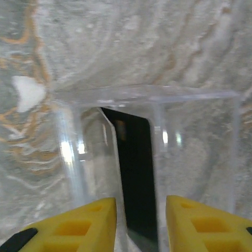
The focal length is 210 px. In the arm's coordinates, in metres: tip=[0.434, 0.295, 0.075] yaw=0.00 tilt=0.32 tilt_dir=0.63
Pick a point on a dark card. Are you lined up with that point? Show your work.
Dark card: at (137, 174)
Where the gripper would land: (135, 192)
Offset right in the picture ≈ 0.001 m
Offset up in the picture ≈ 0.009 m
Picture right, in the arm's axes = (cos(yaw), sin(yaw)) = (cos(0.00), sin(0.00)) = (1.000, 0.000)
Picture up, in the arm's axes = (-sin(yaw), cos(yaw)) = (0.000, 1.000)
Move = offset right · picture right + offset up · picture up = 0.001 · (1.000, 0.000) + 0.009 · (0.000, 1.000) = (0.001, 0.009) m
Target = tip + move = (0.434, 0.295) + (0.001, 0.009) = (0.435, 0.304) m
Length of the move = √(0.001² + 0.009²) = 0.009 m
Lined up (within 0.02 m)? 0.009 < 0.02, so yes
